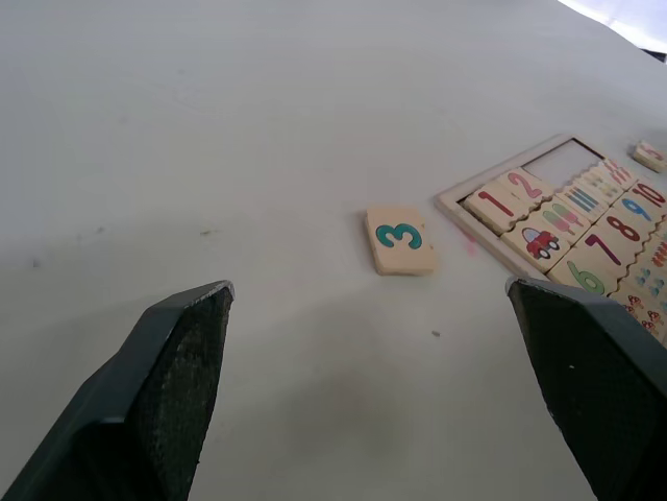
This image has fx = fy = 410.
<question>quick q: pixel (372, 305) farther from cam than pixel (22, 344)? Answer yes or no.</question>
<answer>yes</answer>
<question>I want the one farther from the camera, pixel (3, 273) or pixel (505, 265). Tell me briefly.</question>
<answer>Of pixel (3, 273) and pixel (505, 265), the one farther from the camera is pixel (505, 265).</answer>
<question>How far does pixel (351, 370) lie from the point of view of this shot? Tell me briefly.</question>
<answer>Looking through the camera, pixel (351, 370) is about 13.6 cm away.</answer>
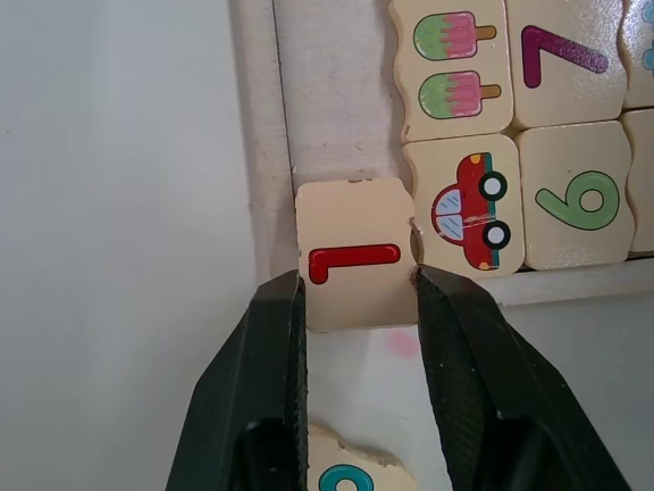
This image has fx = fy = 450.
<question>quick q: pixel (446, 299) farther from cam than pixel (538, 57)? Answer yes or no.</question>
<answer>no</answer>
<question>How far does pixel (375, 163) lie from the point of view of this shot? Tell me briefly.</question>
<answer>Looking through the camera, pixel (375, 163) is about 11.0 cm away.</answer>
